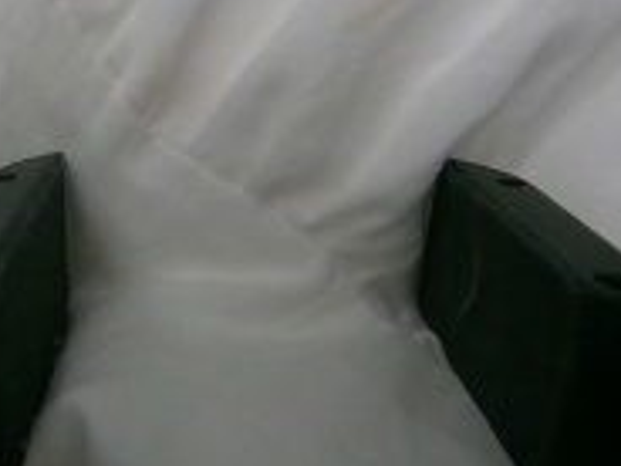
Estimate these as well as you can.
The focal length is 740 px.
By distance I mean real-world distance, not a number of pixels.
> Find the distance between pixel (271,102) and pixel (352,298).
Approx. 0.034 m.
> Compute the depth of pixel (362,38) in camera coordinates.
Approx. 0.117 m.
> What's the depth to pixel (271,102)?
Approx. 0.116 m.
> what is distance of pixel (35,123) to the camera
Approx. 0.121 m.
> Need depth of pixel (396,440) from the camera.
Approx. 0.105 m.
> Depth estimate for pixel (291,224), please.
Approx. 0.120 m.
